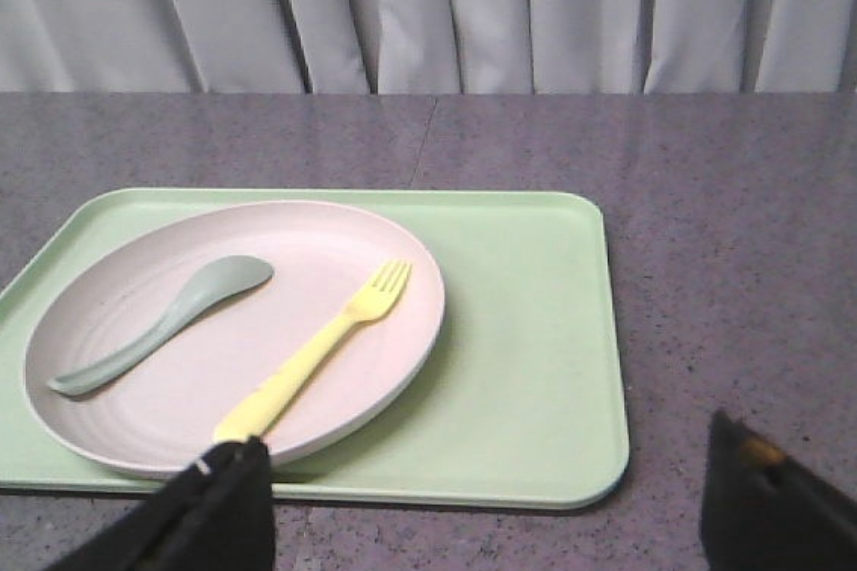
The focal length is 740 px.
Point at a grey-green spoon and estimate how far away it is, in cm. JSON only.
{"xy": [222, 278], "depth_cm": 46.1}
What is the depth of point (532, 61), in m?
0.71
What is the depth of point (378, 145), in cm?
64.4
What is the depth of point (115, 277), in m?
0.46
